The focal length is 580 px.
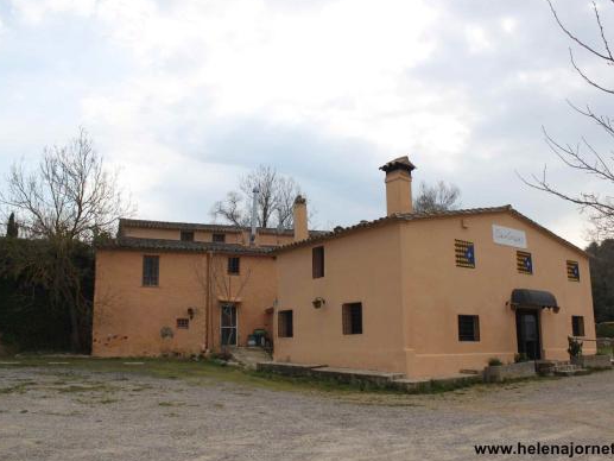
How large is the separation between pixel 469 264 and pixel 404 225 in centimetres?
272

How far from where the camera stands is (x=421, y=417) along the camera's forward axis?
9.57m

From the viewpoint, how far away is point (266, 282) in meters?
26.5

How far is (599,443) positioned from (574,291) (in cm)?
1503

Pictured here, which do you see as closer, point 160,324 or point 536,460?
point 536,460

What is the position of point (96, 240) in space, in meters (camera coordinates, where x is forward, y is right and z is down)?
(23.68, -8.56, 0.41)

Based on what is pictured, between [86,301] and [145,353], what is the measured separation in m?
3.34

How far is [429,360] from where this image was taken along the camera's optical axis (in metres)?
15.1

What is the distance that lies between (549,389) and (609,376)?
13.6ft

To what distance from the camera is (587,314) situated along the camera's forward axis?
21438 millimetres

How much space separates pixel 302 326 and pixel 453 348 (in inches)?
214

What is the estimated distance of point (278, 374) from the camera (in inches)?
719

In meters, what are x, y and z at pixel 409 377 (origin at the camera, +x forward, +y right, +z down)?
(14.56, 2.56, 3.67)

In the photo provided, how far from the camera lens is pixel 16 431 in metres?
7.61

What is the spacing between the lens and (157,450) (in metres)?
6.64

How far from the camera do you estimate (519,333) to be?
18013 millimetres

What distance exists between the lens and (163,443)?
707 cm

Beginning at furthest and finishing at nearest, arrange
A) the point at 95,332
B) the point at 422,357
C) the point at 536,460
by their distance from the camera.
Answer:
the point at 95,332 → the point at 422,357 → the point at 536,460

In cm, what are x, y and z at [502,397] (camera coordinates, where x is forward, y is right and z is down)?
(1256, 423, 360)

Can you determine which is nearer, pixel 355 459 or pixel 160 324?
pixel 355 459

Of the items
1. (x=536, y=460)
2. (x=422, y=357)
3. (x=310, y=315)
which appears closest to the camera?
(x=536, y=460)

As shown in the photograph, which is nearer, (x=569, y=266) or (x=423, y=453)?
(x=423, y=453)

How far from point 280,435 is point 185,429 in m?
1.39
